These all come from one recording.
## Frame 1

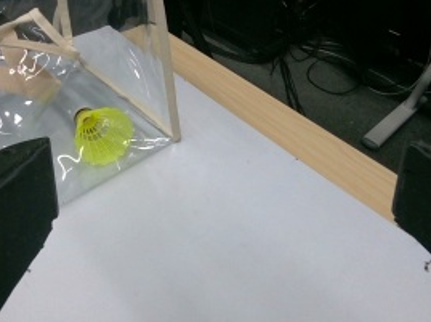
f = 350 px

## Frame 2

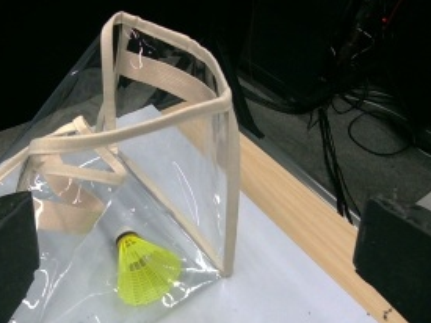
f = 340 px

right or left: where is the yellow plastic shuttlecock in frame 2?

left

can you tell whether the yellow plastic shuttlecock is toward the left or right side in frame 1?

left

